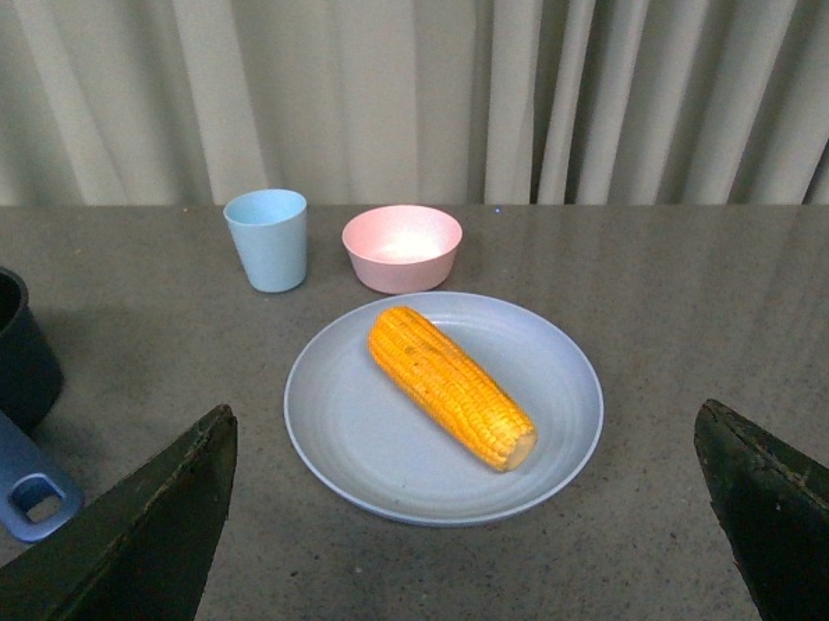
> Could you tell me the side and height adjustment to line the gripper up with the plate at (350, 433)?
left 2.2 in and down 8.3 in
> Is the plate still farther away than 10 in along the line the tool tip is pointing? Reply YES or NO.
NO
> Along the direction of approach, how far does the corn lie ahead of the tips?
8.4 in
